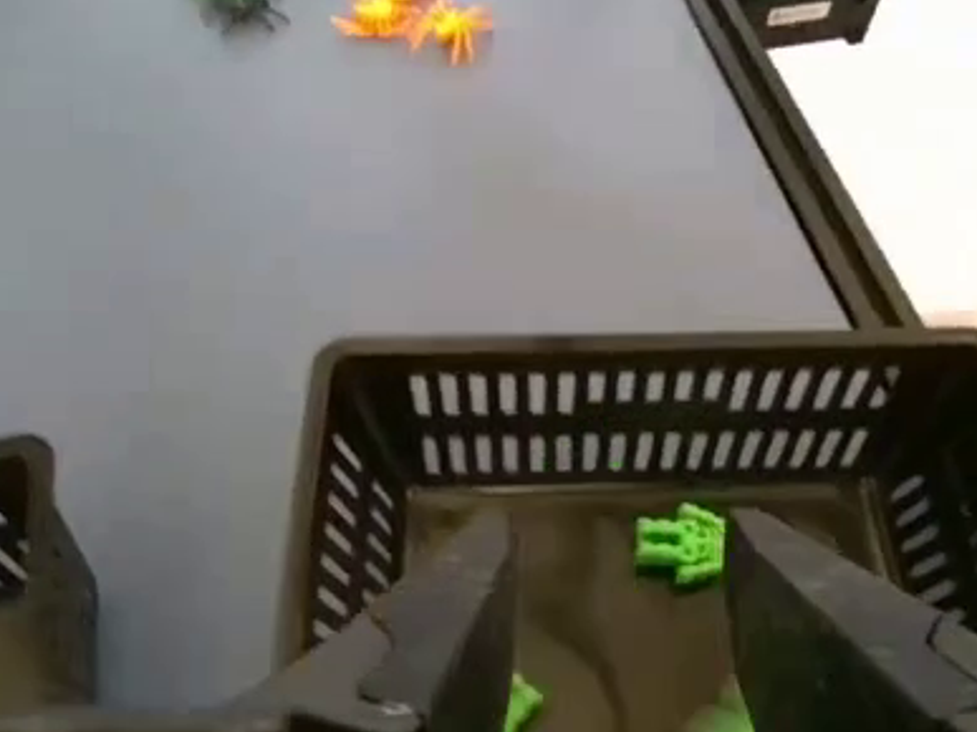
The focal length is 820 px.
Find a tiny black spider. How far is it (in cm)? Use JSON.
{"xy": [241, 1], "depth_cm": 33.1}
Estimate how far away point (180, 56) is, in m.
0.316
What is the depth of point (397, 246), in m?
0.269
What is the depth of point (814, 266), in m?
0.267
